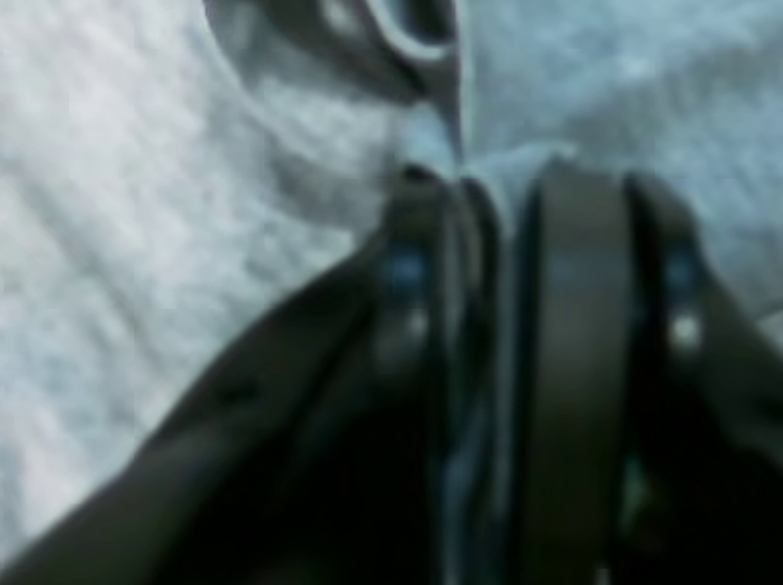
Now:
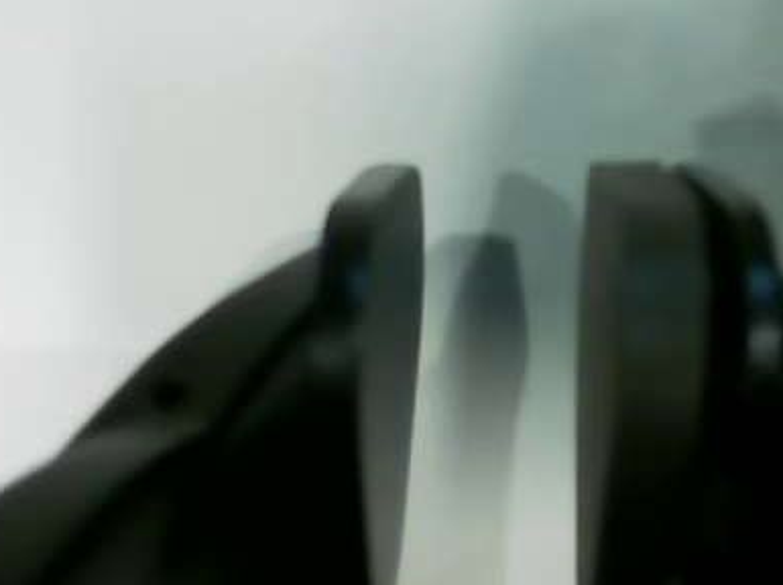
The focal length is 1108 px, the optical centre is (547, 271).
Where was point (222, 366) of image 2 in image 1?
on the gripper
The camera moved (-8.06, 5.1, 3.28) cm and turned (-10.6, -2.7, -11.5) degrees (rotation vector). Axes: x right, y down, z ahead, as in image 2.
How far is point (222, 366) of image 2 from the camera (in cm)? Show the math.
Same point in image 1: it moves with the camera, so can't triangulate
Estimated depth ≈ 8.7 cm
